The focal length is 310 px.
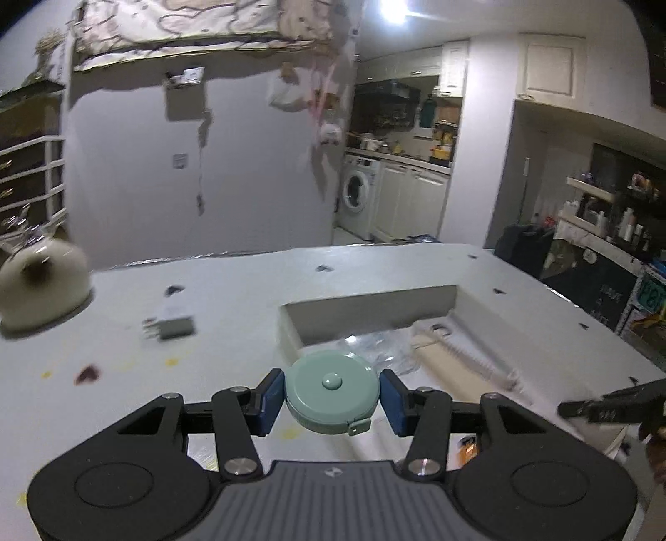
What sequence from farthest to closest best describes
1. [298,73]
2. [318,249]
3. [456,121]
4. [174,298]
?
[456,121], [298,73], [318,249], [174,298]

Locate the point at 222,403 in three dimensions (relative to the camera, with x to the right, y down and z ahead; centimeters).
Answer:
(-3.5, 3.2, 9.1)

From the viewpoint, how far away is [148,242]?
40.25 inches

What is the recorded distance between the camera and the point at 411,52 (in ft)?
6.498

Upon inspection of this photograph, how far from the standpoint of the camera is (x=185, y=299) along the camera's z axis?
398 millimetres

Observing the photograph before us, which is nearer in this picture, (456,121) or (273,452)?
(273,452)

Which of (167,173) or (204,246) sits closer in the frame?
(167,173)

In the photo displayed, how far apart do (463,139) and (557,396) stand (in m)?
2.010

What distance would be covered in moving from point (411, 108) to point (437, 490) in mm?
3417

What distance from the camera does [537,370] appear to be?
313 millimetres

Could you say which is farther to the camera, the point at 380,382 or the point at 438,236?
the point at 438,236

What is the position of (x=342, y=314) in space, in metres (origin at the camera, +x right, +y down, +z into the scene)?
(0.013, 0.013, 0.360)

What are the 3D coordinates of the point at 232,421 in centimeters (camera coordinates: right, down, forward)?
(-2.8, 3.3, 8.0)

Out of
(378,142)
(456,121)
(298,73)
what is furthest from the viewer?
(378,142)

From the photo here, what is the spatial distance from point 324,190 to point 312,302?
3.391ft

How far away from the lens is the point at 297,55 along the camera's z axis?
2.905ft

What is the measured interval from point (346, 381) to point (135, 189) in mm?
1148

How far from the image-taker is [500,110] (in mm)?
1426

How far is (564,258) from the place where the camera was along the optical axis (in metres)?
1.383

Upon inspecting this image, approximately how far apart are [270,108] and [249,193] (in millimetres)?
345

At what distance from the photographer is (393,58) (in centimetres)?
218.3

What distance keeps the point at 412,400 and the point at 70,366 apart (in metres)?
0.346

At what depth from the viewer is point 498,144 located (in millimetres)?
1519
